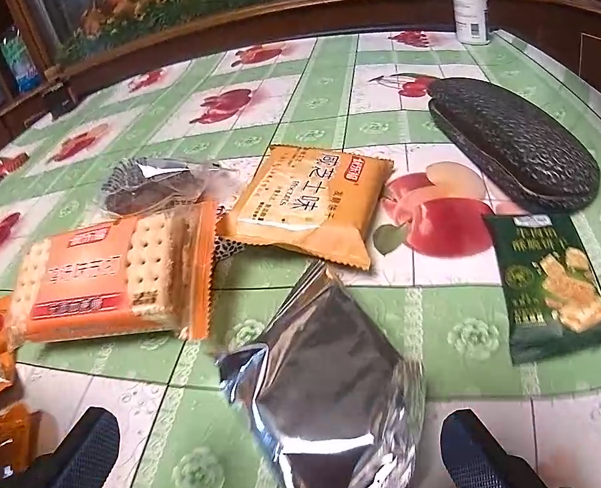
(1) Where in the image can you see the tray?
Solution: Can't see any tray.
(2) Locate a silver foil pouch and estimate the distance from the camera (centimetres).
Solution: [326, 409], 12.8 cm
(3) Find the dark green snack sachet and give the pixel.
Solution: [550, 286]
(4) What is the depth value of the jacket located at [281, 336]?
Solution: No jacket in this image.
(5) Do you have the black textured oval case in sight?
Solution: Yes.
